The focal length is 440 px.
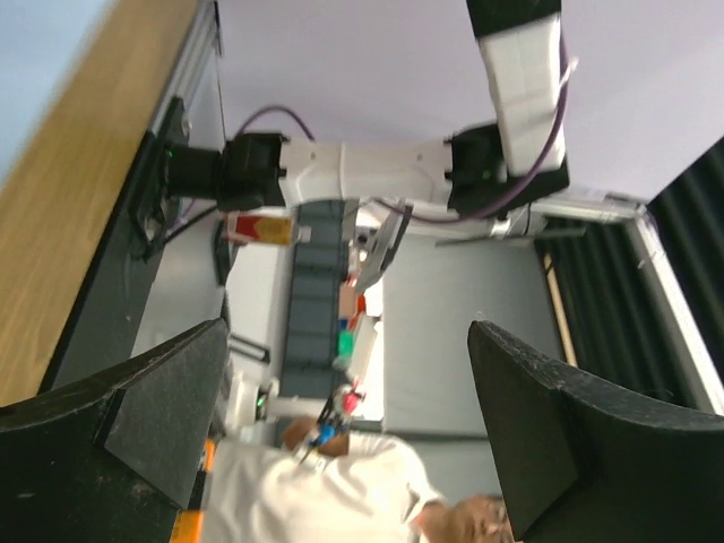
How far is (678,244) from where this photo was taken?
224.8 centimetres

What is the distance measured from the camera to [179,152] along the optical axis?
0.508 meters

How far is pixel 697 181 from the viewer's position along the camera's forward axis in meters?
2.229

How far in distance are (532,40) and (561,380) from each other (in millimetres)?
285

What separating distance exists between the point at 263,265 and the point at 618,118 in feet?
7.215

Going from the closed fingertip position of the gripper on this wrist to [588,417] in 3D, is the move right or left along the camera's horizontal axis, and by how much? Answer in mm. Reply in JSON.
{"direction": "right", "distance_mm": 43}

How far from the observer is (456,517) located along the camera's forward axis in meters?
1.067

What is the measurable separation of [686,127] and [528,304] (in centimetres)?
256.4

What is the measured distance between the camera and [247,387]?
1123 mm

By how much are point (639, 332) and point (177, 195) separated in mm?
2538

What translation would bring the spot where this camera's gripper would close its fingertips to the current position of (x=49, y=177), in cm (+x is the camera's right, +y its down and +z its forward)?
(-21.0, -8.5, 15.0)

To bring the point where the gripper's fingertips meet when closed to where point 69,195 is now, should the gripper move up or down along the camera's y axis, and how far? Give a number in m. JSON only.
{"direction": "up", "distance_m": 0.078}

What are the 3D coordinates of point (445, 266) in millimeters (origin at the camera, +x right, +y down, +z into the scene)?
(603, -86, 3350)

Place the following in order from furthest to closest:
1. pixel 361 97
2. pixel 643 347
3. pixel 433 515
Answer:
pixel 643 347
pixel 433 515
pixel 361 97

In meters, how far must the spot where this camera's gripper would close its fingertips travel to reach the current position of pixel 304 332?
2.457

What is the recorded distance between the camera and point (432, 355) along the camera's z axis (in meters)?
2.993

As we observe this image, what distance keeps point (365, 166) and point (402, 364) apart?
2.553 m

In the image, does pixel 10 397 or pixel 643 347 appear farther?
pixel 643 347

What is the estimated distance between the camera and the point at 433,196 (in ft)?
1.601

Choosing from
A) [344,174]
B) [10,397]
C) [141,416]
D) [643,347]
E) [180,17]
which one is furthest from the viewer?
[643,347]

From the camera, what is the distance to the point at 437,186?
18.81 inches

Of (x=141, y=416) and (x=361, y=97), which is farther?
(x=361, y=97)

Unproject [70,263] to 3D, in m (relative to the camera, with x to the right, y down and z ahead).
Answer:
(-0.229, -0.012, 0.340)

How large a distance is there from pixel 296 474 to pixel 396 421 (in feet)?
5.787

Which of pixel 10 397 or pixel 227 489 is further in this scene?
pixel 227 489

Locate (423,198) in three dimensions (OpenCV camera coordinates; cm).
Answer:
(6.5, -8.8, 49.5)

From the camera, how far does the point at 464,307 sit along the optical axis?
3.204 m
